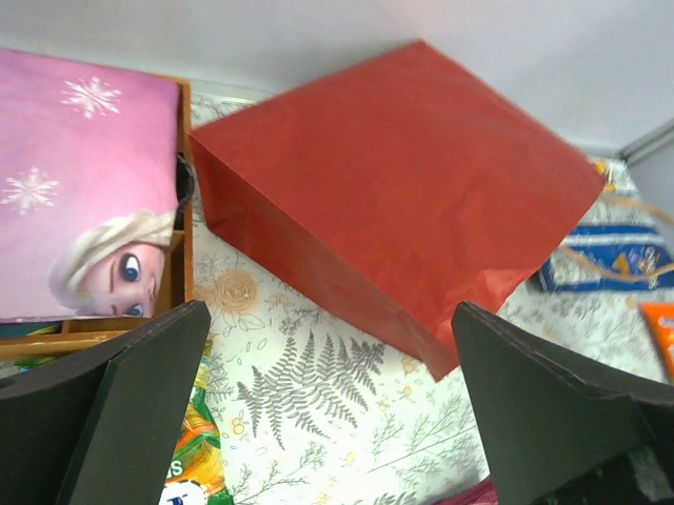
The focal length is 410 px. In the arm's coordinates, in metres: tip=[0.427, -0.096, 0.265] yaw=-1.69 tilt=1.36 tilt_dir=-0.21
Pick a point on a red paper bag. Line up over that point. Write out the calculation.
Red paper bag: at (390, 186)
Where the gripper would land: (223, 397)
Offset right in the image ~ 0.081 m
Offset up in the image ~ 0.136 m
Image right, in the arm's axes = (cos(yaw), sin(yaw)) = (cos(-1.69), sin(-1.69)) = (-0.119, -0.993)
Image up, in the arm's axes = (-sin(yaw), cos(yaw)) = (0.993, -0.119)
Move = offset right * image right + offset up * image up = 0.081 * (-0.119, -0.993) + 0.136 * (0.993, -0.119) = (0.125, -0.097) m
Target = tip + move = (0.427, -0.096) + (0.125, -0.097) = (0.552, -0.193) m
Distance to move = sqrt(0.125**2 + (-0.097)**2) = 0.158 m
Lined up before moving (within 0.02 m)? 0.158 >= 0.02, so no
